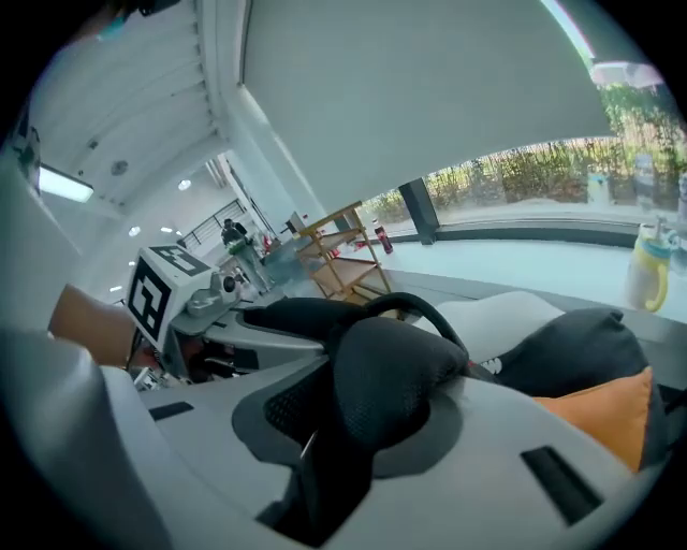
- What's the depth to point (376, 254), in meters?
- Around 1.254 meters.
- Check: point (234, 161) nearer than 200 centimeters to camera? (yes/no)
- No.
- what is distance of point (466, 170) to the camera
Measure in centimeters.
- Around 58.6 centimeters.
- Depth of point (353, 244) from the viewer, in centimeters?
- Around 185.8 centimeters.
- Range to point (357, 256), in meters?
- Around 1.499 meters.
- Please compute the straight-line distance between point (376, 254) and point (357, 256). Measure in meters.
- Around 0.276 meters.
